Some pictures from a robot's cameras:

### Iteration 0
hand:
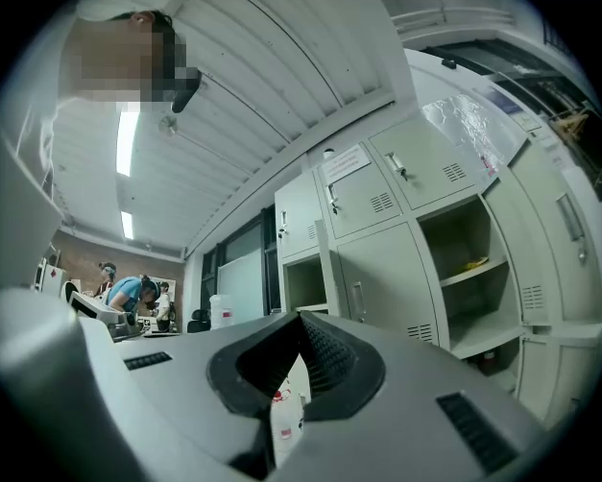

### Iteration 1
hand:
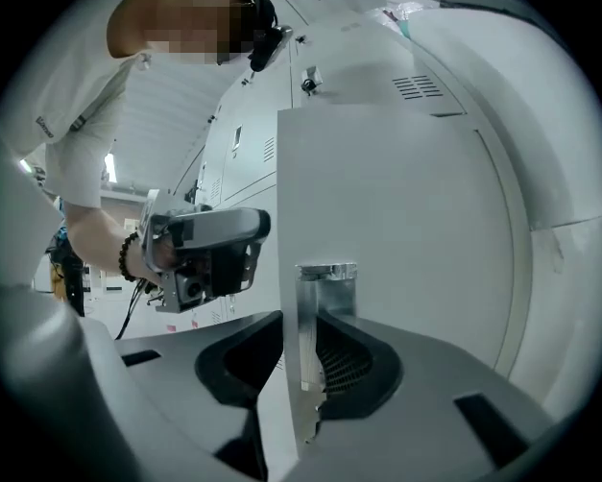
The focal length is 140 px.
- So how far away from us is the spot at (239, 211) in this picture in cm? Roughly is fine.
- around 10 cm
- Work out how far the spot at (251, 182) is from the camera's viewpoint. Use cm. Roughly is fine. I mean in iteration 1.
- around 32 cm
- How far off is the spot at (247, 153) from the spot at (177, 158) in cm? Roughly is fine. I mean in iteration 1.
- around 334 cm
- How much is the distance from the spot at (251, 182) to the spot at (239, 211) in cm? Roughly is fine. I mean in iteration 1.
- around 26 cm
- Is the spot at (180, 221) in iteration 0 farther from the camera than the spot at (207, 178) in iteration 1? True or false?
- true
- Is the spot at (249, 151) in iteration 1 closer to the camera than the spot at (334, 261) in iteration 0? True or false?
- true
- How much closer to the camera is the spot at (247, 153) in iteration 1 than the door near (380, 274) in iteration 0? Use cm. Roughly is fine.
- 8 cm
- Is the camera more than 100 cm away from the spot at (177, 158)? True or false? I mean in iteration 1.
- true
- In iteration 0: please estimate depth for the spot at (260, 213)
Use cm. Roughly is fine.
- around 235 cm
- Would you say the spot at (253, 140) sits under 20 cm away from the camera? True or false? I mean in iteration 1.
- false
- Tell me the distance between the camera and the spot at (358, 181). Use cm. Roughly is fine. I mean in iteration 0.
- around 56 cm
